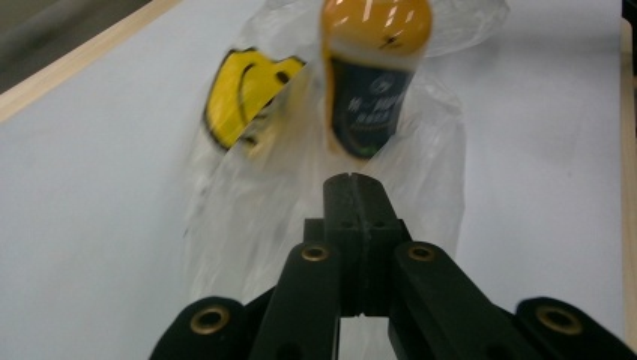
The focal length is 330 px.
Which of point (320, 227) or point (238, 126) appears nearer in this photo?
point (320, 227)

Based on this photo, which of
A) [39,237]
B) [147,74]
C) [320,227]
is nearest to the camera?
[320,227]

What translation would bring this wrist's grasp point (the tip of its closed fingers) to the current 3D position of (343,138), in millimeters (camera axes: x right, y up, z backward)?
(8, 37, -115)

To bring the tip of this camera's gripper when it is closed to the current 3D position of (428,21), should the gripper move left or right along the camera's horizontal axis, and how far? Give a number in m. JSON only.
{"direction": "right", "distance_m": 0.047}

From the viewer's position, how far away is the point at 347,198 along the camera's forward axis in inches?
3.89

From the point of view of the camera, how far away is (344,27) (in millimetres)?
169

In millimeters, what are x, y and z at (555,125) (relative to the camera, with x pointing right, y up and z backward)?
(226, 53, -309)

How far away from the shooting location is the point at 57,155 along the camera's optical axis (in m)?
0.273

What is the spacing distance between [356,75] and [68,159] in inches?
9.87

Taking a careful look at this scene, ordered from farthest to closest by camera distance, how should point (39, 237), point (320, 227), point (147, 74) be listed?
point (147, 74)
point (39, 237)
point (320, 227)

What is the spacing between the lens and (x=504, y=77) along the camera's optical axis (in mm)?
345

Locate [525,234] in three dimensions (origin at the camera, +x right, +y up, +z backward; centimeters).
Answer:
(15.7, -4.1, -24.6)

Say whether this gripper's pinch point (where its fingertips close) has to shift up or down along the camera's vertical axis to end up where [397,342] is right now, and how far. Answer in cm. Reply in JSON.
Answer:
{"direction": "down", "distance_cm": 2.8}

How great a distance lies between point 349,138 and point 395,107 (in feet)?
0.126

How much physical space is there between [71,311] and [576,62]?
51.8 cm

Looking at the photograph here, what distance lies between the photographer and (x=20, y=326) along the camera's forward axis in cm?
20.0

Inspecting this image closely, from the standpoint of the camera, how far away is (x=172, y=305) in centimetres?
20.9

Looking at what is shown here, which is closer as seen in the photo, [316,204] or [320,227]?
[320,227]

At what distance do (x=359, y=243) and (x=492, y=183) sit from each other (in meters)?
0.233

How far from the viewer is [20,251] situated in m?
0.227

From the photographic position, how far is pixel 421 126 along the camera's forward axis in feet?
0.985

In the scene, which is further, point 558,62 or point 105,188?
point 558,62

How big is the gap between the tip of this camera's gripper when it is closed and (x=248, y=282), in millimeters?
138

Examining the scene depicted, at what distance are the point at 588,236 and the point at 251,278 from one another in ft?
0.836

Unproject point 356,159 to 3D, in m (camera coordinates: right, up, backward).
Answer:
(0.028, 0.015, -0.242)

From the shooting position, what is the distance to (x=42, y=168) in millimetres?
265

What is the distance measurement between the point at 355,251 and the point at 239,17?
1.300ft
